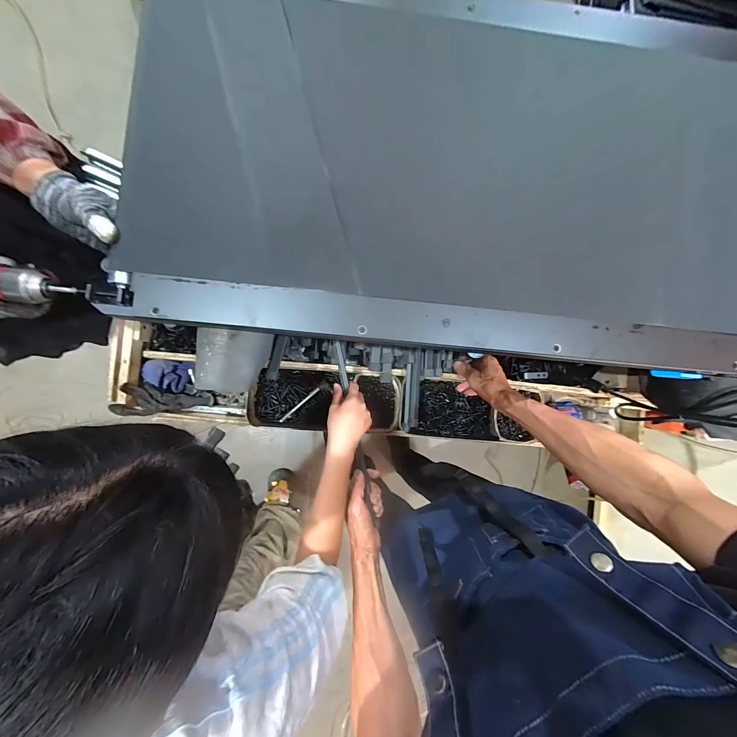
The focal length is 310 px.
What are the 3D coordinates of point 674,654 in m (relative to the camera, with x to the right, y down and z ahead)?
(0.189, 0.177, 0.191)

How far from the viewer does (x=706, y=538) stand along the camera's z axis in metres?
0.249

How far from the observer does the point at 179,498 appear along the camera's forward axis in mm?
176

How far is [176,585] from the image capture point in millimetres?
160

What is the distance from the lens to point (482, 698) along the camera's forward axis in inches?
9.61

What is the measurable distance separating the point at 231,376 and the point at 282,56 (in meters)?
0.422

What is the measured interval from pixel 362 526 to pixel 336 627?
0.440ft

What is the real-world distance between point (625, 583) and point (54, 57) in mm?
2191

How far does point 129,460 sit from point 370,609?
16.69 inches

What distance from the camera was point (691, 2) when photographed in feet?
3.241

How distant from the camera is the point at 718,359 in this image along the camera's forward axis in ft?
1.412

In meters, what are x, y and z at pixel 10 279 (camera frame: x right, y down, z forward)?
(-0.414, -0.102, 0.358)

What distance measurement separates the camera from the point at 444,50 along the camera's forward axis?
1.569 ft

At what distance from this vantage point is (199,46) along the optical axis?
1.287 feet

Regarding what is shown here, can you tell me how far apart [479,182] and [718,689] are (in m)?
0.691

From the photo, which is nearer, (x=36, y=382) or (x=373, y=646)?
(x=373, y=646)

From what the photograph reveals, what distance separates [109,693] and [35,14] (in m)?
2.237

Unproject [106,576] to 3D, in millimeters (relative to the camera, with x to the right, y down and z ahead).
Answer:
(-113, 89, 133)

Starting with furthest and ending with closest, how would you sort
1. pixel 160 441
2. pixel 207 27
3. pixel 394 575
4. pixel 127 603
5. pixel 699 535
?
1. pixel 394 575
2. pixel 207 27
3. pixel 699 535
4. pixel 160 441
5. pixel 127 603

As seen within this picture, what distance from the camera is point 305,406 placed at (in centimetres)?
69.0

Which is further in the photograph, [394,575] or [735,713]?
[394,575]

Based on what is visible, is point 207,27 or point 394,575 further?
point 394,575

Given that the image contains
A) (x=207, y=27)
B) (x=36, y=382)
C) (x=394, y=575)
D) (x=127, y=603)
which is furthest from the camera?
(x=36, y=382)
